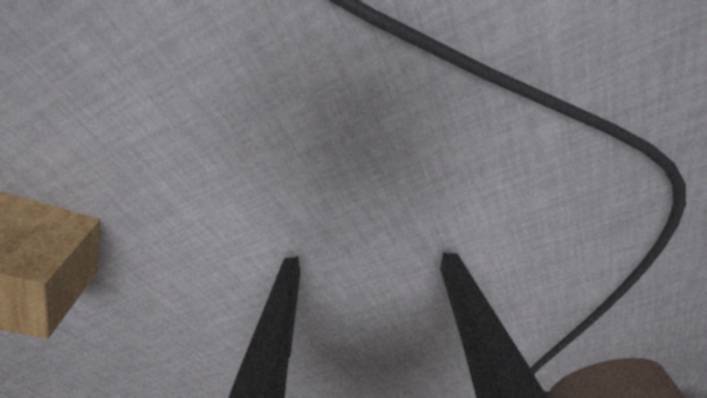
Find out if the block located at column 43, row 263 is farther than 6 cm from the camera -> Yes.
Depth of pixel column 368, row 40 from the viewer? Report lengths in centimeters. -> About 11.0 cm.
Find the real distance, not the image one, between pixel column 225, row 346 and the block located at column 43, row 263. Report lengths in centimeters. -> About 11.0 cm.
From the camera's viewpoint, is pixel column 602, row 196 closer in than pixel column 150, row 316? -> Yes.
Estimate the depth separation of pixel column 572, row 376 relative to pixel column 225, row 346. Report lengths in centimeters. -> About 3.1 cm.
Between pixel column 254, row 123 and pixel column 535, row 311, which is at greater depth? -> Pixel column 535, row 311.
